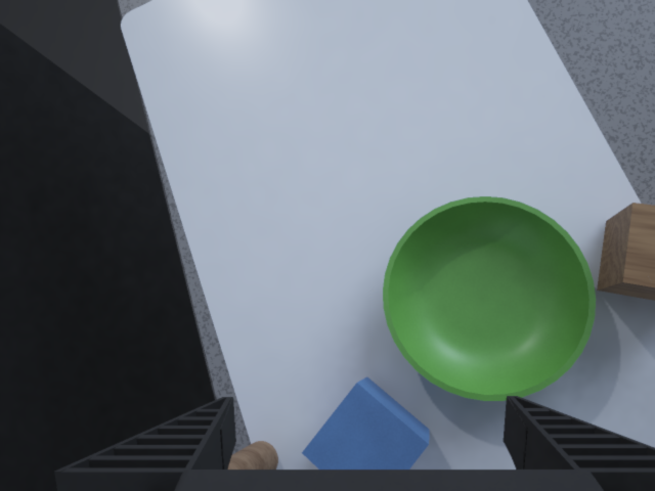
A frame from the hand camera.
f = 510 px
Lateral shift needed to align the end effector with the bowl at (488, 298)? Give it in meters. Right: 0.072 meters
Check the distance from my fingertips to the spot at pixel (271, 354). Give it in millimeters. 136 millimeters
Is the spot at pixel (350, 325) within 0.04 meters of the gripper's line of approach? Yes
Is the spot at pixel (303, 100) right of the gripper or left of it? Left
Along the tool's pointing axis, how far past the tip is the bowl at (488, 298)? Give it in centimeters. 11.1 centimeters
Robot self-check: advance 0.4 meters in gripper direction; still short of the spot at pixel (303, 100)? No
